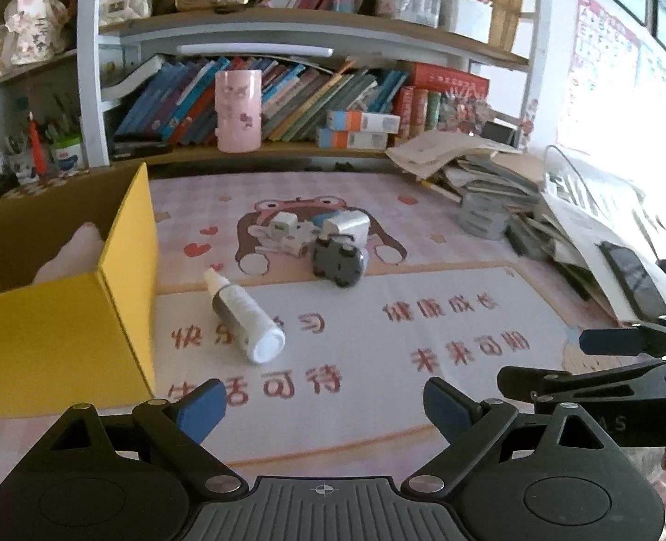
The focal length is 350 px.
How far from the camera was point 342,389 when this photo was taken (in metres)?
0.253

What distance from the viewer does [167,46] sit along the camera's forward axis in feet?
2.129

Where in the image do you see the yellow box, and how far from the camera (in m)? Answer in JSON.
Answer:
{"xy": [46, 341], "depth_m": 0.157}

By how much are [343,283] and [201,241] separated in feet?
0.633

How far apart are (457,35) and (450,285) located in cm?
55.4

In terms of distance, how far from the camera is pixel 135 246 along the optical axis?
247 mm

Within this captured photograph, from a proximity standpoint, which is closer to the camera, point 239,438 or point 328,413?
point 239,438

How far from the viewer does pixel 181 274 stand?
1.168ft

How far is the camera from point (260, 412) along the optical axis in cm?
22.8

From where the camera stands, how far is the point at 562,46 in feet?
2.787

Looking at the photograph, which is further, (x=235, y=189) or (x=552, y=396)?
(x=235, y=189)

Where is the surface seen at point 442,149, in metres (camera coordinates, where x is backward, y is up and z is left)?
(-0.590, 0.225, -0.201)

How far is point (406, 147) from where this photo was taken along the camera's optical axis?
2.203 ft

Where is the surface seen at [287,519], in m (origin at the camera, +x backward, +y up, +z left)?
(-0.047, -0.042, 0.008)

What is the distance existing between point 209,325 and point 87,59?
0.585m

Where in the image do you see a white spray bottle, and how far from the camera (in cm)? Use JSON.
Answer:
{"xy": [246, 320], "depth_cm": 26.4}

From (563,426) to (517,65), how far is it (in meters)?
0.886

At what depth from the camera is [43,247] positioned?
30.2 cm

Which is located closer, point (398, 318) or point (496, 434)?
point (496, 434)
